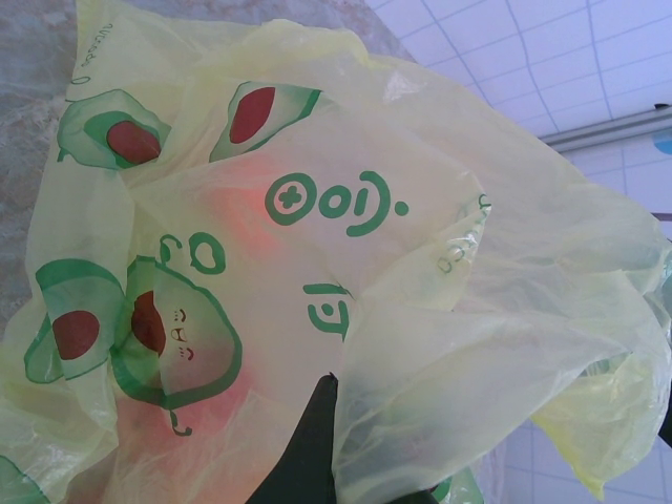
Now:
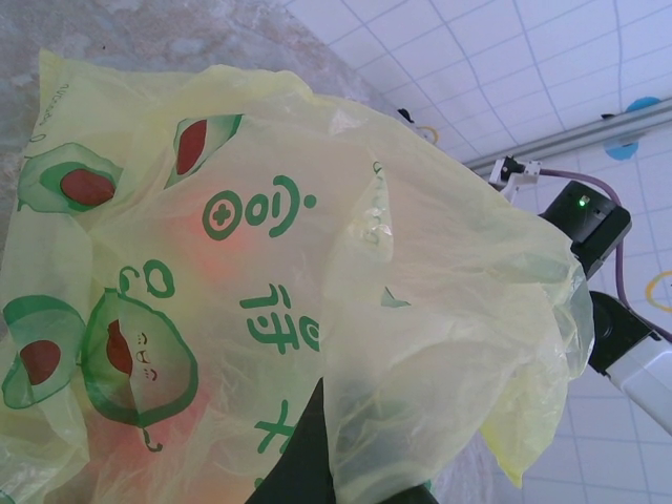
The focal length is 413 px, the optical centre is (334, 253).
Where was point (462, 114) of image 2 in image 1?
[504, 95]
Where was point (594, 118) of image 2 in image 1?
[646, 107]
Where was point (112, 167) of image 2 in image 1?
[158, 123]
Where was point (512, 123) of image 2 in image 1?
[557, 108]
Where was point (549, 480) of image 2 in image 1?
[562, 478]
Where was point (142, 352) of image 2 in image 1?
[178, 329]
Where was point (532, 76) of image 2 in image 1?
[588, 57]
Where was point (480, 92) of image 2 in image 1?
[527, 72]
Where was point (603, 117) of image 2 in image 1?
[656, 106]
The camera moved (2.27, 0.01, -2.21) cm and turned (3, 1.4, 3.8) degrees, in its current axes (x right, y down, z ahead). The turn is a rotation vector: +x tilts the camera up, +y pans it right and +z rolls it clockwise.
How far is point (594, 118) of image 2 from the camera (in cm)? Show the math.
In image 1: (646, 107)
Lens distortion: small
Without the rotation = (646, 107) rotated by (-3, -1.4, -3.8) degrees = (616, 114)
Shift in x = 616 - 594 = 22 px
Pixels from centre = 616 - 334 = 282 px
Depth = (focal length * move right - pixels from centre * move ahead) / shift = (413 * 2.27 - 282 * (-2.21)) / 22 = (937.51 - (-623.22)) / 22 = 1560.73 / 22 = 70.9 cm
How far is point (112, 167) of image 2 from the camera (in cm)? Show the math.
In image 1: (158, 123)
Lens distortion: small
Without the rotation = (158, 123) rotated by (-3, -1.4, -3.8) degrees = (141, 157)
Shift in x = 141 - 112 = 29 px
Pixels from centre = 141 - 334 = -193 px
Depth = (focal length * move right - pixels from centre * move ahead) / shift = (413 * 2.27 - (-193) * (-2.21)) / 29 = (937.51 - 426.53) / 29 = 510.98 / 29 = 17.6 cm
